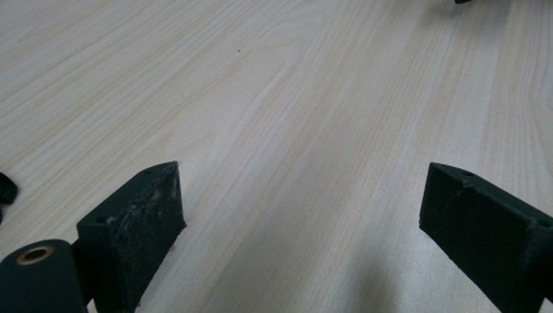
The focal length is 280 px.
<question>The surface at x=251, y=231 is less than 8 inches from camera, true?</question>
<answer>yes</answer>
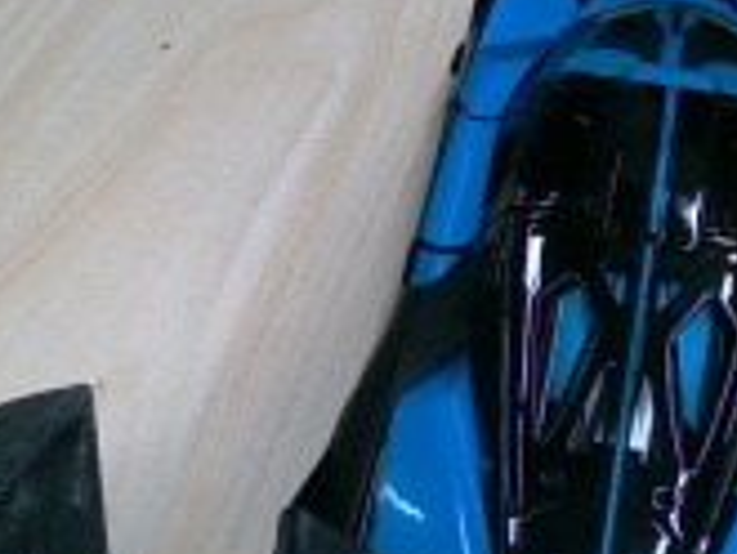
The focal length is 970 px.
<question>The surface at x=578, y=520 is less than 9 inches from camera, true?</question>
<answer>yes</answer>
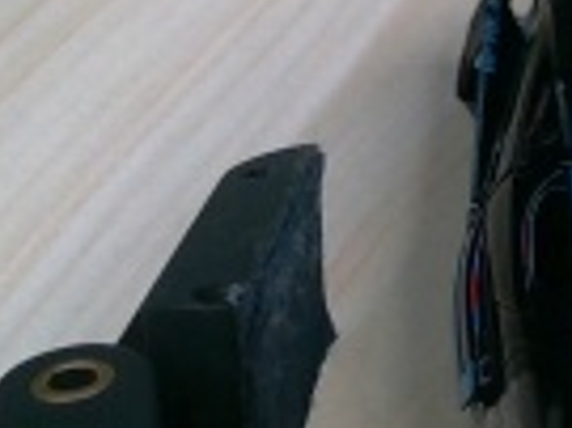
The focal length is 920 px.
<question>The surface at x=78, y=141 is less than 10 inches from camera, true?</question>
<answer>yes</answer>
